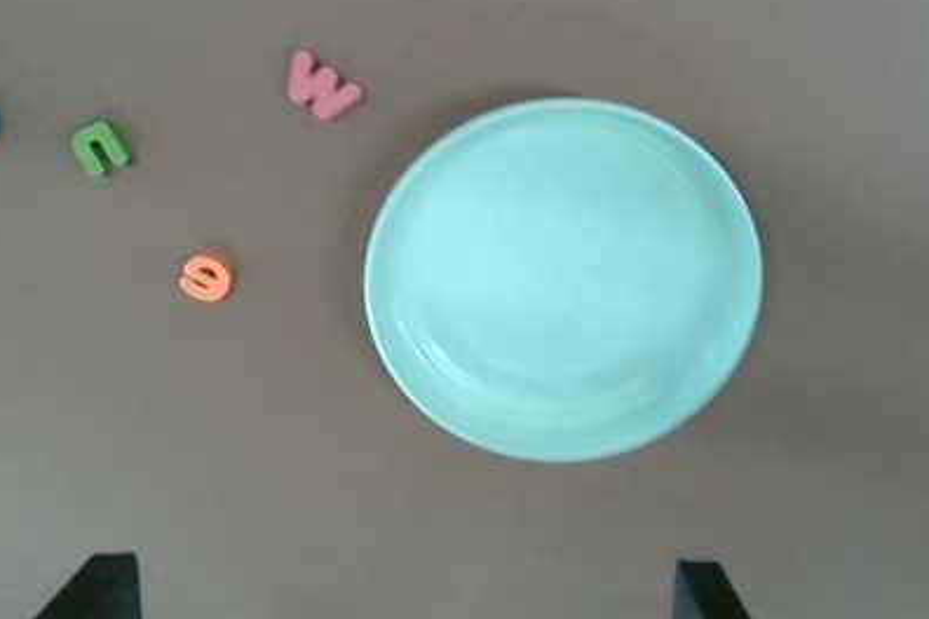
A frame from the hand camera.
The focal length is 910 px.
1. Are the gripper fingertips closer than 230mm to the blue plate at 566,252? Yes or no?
No
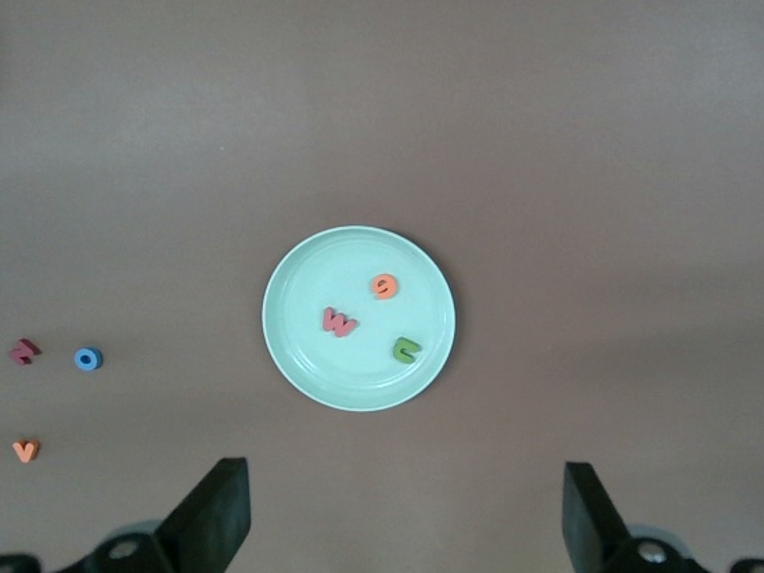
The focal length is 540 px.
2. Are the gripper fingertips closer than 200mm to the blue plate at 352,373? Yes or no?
No
